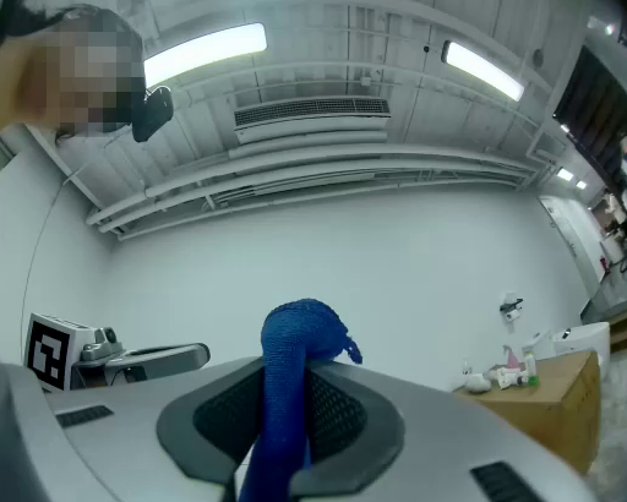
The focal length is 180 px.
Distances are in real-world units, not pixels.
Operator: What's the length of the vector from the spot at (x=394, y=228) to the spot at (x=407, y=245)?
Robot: They're about 202 mm apart.
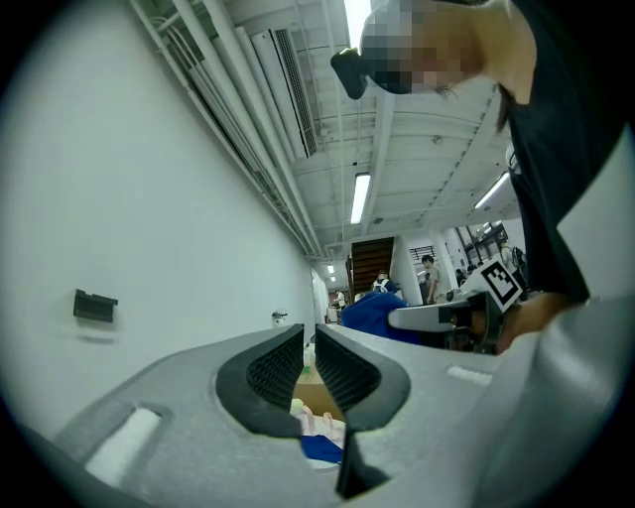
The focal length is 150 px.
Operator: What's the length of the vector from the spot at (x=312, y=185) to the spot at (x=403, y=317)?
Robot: They're about 2336 mm apart.
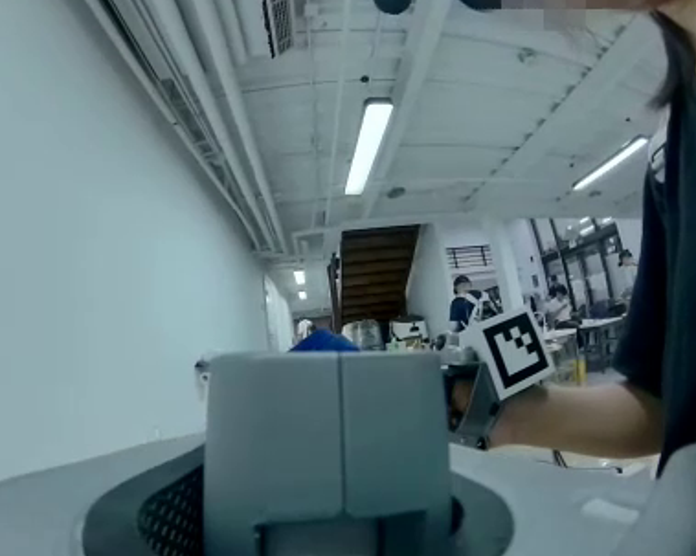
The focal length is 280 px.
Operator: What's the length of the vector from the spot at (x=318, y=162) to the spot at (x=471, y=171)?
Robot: They're about 1869 mm apart.
